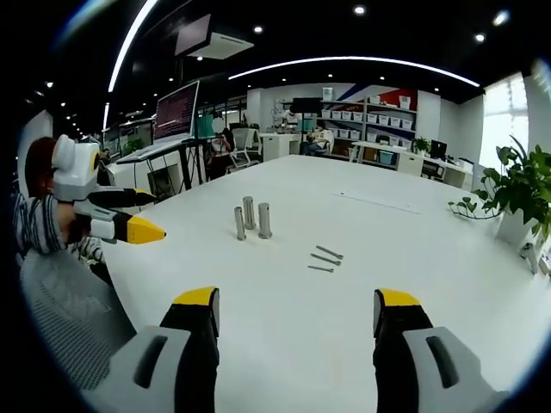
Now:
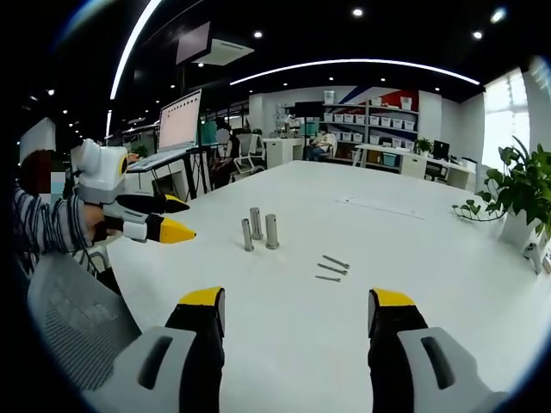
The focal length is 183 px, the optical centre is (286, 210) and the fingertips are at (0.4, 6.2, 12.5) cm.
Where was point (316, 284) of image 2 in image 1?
[309, 275]
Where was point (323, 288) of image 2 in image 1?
[317, 279]
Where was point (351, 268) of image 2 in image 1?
[344, 258]
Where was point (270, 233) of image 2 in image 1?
[263, 222]
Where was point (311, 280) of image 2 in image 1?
[304, 271]
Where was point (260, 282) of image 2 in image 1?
[252, 272]
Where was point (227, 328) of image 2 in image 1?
[221, 327]
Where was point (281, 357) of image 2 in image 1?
[274, 350]
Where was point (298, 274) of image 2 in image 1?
[291, 264]
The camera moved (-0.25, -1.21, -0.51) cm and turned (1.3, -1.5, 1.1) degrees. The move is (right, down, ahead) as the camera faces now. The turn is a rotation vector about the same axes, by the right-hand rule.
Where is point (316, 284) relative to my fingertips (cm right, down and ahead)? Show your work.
Same point in image 1: (309, 275)
Lens distortion: small
Corrected for the turn = (309, 275) rotated by (-1.3, 1.5, -1.1) degrees = (315, 279)
Shift in y = 279 - 284 = -5 px, too small to triangulate
Estimated depth ~ 25.7 cm
Right of the camera ~ 4.5 cm
Down from the camera ~ 11.2 cm
From the fingertips = (right, down, depth) - fingertips = (4.5, 11.2, 25.7) - (0.4, 6.2, 12.5) = (4.1, 5.0, 13.2) cm
Is that point where the fingertips would close? no
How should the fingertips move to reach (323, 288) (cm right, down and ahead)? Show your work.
Same point in image 1: (317, 279)
Lens distortion: small
Corrected for the turn = (317, 279) rotated by (-1.3, 1.5, -1.1) degrees = (324, 283)
Shift in y = 283 - 288 = -5 px, too small to triangulate
Estimated depth ~ 24.9 cm
Right of the camera ~ 5.5 cm
Down from the camera ~ 11.6 cm
From the fingertips = (right, down, depth) - fingertips = (5.5, 11.6, 24.9) - (0.4, 6.2, 12.5) = (5.1, 5.4, 12.4) cm
Is that point where the fingertips would close? no
